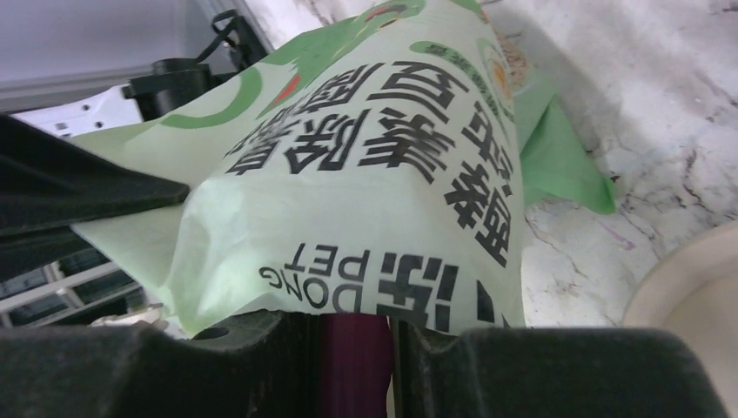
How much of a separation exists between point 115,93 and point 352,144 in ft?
1.185

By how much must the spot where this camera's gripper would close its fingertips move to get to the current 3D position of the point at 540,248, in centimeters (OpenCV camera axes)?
(12.1, 0.6, 10.7)

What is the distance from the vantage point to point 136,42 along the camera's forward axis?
614 millimetres

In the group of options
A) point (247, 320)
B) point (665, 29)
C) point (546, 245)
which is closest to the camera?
point (247, 320)

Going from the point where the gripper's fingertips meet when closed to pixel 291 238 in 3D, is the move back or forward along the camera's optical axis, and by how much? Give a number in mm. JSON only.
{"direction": "back", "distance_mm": 59}

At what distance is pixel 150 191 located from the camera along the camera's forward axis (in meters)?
0.151

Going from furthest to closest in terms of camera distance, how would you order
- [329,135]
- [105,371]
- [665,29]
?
1. [665,29]
2. [329,135]
3. [105,371]

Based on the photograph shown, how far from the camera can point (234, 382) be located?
5.1 cm

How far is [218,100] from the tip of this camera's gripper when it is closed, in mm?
125

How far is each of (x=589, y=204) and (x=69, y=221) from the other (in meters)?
0.237

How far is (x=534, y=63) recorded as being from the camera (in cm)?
21.6

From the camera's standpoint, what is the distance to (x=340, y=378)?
0.292 feet

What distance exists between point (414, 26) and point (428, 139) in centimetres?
7.1

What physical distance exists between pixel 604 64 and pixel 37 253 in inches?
10.18

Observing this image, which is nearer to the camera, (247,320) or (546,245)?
(247,320)

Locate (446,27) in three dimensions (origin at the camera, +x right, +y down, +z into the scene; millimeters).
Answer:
(29, -72, 146)

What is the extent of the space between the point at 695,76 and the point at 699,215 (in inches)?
2.60

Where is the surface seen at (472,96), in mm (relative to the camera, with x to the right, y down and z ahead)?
(32, -36, 119)

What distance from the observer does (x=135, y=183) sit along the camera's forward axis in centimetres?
15.5

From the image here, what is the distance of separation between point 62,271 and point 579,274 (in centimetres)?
228.1

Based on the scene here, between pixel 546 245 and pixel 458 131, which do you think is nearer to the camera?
pixel 458 131

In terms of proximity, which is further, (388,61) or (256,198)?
(388,61)

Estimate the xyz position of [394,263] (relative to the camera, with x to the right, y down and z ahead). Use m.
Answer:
(0.005, 0.011, 0.083)

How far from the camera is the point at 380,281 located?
3.26 inches

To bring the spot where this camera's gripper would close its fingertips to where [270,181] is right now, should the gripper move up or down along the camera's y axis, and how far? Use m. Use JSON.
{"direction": "up", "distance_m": 0.027}

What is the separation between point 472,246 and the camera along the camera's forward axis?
0.088m

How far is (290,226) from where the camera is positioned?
0.091 metres
